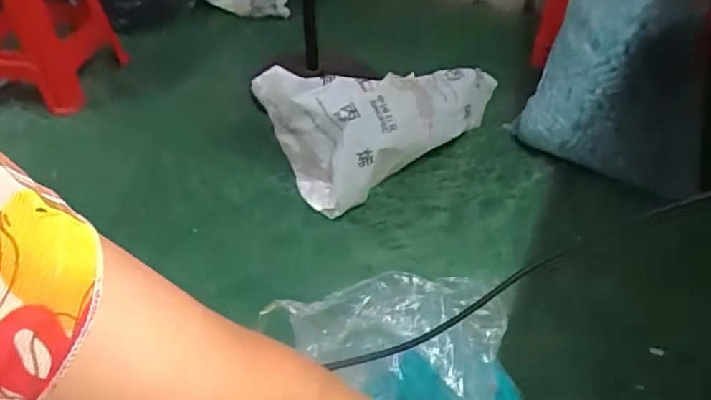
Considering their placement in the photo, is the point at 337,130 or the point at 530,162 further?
the point at 530,162

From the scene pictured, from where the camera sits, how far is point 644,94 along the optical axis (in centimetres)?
136.5

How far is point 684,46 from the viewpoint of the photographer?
1.276m

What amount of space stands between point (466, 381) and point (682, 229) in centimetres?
63.0

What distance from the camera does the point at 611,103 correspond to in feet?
4.510

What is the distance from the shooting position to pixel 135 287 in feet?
0.735

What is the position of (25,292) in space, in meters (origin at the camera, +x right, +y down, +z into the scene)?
(-0.105, 0.029, 0.178)

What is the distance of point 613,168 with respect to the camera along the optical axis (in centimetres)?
161.6

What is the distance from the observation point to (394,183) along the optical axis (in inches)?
64.70

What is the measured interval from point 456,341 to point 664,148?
1.171 metres

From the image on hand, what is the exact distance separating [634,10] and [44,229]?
4.189 ft

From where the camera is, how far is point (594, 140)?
4.950 ft

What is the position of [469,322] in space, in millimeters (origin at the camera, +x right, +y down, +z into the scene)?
(138, 149, 680)

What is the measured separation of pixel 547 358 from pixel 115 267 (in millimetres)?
1043

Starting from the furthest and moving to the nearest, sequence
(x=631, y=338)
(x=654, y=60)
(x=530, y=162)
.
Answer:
(x=530, y=162) → (x=654, y=60) → (x=631, y=338)

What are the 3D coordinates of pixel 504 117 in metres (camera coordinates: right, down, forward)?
(0.436, -0.241, 1.646)

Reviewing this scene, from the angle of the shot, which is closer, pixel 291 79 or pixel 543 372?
pixel 543 372

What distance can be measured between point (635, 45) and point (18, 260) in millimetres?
1346

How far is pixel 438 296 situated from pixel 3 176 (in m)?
0.565

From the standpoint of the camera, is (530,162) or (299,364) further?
(530,162)

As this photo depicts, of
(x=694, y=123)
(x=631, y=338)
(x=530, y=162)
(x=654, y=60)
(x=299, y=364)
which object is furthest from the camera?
(x=530, y=162)

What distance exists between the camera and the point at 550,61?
55.03 inches

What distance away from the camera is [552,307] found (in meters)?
1.095
